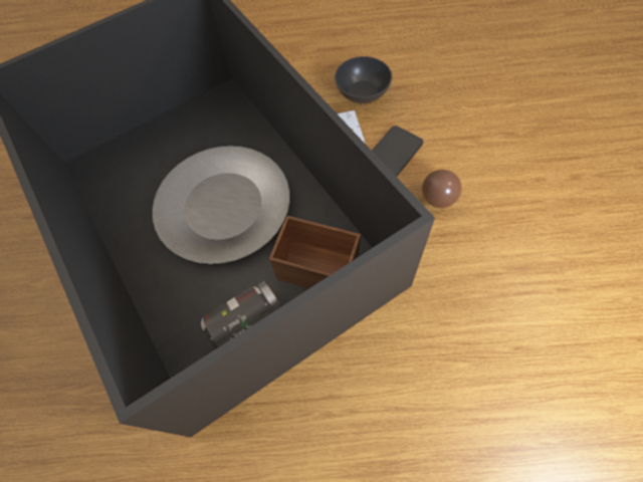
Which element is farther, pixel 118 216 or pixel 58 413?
pixel 118 216

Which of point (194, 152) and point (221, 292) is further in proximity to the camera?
point (194, 152)

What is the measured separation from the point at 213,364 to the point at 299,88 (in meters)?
0.401

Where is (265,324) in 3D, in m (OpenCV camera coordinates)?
(-0.059, 0.089, 0.471)

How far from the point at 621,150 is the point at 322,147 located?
564 mm

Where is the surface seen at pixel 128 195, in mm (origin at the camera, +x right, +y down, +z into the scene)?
(-361, -85, 824)

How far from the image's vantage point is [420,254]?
601 mm

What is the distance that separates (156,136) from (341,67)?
1.302 feet

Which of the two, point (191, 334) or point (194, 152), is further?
point (194, 152)

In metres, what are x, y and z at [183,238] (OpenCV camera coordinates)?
(-0.238, -0.004, 0.762)

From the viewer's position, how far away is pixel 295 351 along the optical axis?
0.608 metres

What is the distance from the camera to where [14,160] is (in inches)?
23.42

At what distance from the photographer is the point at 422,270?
0.726 metres

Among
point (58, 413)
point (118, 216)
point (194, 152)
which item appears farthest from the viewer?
point (194, 152)

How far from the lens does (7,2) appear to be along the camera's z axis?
1122 mm

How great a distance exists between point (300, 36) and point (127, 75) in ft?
1.310

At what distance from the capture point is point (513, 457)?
0.595 meters

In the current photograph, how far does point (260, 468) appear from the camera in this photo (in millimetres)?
606

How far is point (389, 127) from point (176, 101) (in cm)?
43.9

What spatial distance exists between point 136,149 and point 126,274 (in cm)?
27.2

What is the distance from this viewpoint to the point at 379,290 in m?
0.619

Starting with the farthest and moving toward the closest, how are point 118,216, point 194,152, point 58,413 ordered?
point 194,152 > point 118,216 > point 58,413

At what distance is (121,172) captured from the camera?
850 mm
